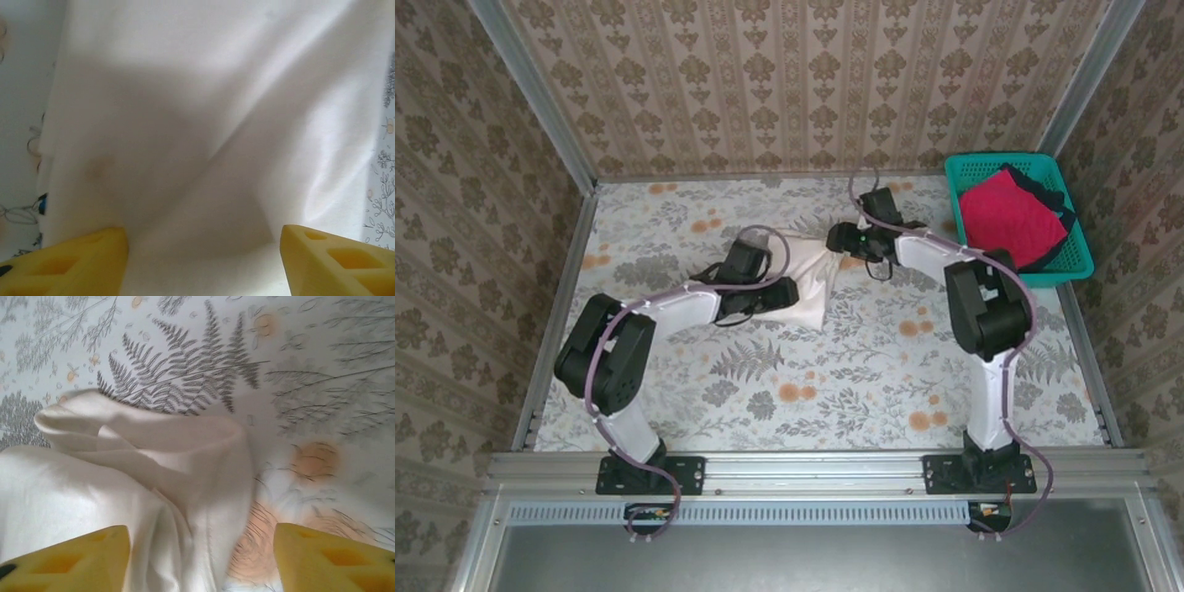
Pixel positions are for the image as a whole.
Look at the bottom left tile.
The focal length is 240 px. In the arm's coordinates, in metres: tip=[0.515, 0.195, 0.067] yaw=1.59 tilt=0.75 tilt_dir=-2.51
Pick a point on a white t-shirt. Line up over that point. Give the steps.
White t-shirt: pixel (154, 469)
Spot straight below the gripper: (230, 523)
Error right in the picture ≈ -0.039 m
Error up in the picture ≈ 0.028 m
Picture right, in the arm's axes = (cos(yaw), sin(yaw)) = (cos(1.59), sin(1.59)) = (-0.019, 1.000)
Picture up, in the arm's axes = (-sin(yaw), cos(yaw)) = (-1.000, -0.019)
Move = error right × picture right + error up × picture up = -0.039 × (-0.019, 1.000) + 0.028 × (-1.000, -0.019) = (-0.027, -0.040) m
New position = tip + move = (0.515, 0.195) + (-0.027, -0.040) = (0.488, 0.155) m
Length of the move = √((-0.027)² + (-0.040)²) = 0.048 m
Lined up before the move (within 0.02 m)? 0.048 ≥ 0.02, so no
